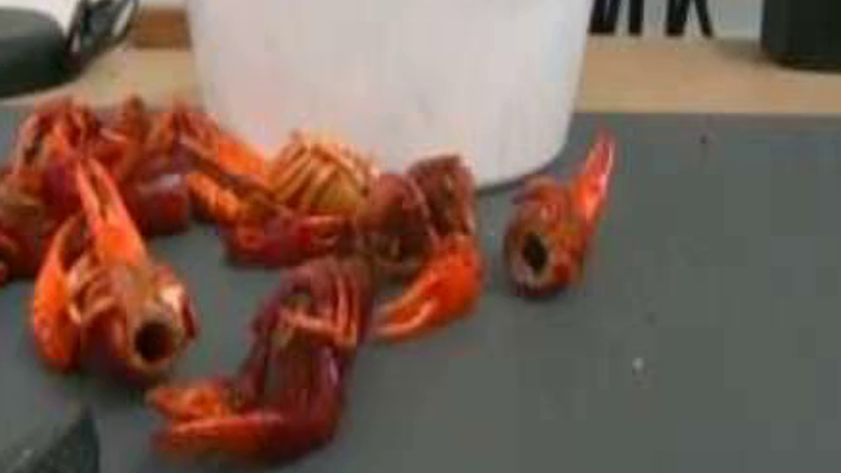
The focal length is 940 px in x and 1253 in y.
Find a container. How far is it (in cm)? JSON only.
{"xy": [399, 22], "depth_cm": 38.1}
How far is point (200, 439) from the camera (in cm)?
23.4
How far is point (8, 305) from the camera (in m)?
0.325
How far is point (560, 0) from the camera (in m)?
0.409
